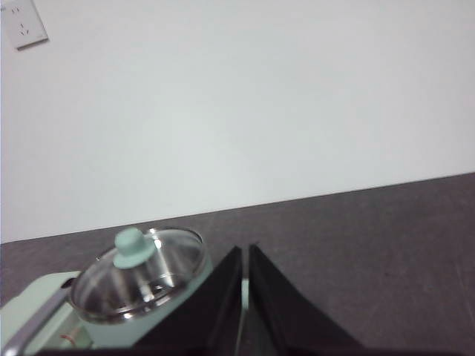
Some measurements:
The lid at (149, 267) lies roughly 29.3 centimeters from the fingertips.
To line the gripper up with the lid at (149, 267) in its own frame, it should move 10.8 centimeters to the left and 16.4 centimeters down.
